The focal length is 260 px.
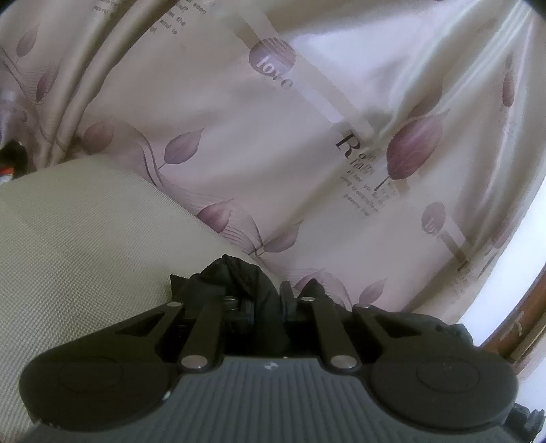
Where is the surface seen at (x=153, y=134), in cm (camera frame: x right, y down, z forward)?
(-21.3, -17.6, 41.4)

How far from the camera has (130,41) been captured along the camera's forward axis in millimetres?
283

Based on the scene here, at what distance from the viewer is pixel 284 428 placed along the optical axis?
0.130ft

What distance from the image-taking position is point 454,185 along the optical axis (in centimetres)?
47.8

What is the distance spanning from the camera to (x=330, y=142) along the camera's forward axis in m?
0.45

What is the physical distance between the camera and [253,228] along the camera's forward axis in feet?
1.68

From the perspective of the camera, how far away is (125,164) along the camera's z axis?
1.403 ft

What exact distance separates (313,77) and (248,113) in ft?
0.45

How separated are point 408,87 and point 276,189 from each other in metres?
0.34

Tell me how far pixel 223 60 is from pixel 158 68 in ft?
0.36

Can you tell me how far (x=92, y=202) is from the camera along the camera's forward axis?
0.29m

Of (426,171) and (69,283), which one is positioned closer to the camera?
(69,283)

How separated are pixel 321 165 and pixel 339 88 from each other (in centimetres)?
15.3

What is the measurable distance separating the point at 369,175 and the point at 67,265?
44.5 cm

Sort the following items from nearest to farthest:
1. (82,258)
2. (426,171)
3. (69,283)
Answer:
(69,283) → (82,258) → (426,171)

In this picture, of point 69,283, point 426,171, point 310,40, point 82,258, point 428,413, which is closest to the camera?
point 428,413

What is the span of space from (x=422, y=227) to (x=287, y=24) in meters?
0.51

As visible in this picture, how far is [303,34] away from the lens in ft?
1.17

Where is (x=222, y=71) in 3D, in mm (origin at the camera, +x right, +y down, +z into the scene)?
(-78, -269, 366)

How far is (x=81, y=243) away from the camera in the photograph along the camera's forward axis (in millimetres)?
229

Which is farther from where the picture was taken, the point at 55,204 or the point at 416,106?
the point at 416,106

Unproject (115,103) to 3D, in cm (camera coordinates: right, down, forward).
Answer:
(-26.4, -21.9, 34.2)

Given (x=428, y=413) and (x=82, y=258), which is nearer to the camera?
(x=428, y=413)
